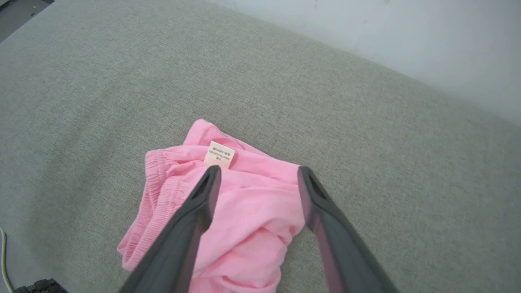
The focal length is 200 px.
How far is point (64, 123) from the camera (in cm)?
26.1
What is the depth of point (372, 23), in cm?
38.3
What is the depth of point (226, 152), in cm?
20.4
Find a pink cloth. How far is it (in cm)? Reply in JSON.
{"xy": [248, 211], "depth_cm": 17.2}
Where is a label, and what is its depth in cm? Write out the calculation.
Pixel: (219, 154)
Endpoints: (207, 151), (232, 160)
Apparent size = √((232 − 207)² + (160 − 151)²) = 27 px
Physical size ≈ 2.7 cm
Depth = focal length × physical size ÷ apparent size = 200 × 2.7 ÷ 27 = 20.0 cm
